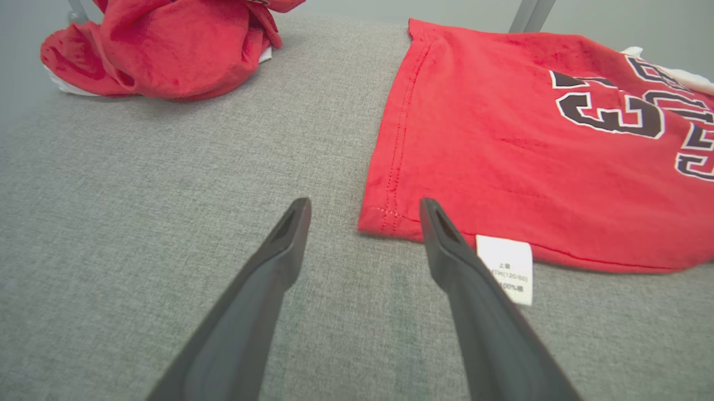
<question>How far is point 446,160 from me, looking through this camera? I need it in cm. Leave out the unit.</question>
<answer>17</answer>
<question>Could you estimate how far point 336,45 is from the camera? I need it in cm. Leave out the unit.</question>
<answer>27</answer>
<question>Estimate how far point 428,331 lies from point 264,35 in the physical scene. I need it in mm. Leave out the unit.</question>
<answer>259</answer>
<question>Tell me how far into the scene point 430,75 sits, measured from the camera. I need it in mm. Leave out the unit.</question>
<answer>232</answer>
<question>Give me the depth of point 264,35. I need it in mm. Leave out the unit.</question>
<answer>239</answer>
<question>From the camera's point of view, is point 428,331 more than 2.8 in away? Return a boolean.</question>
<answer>true</answer>
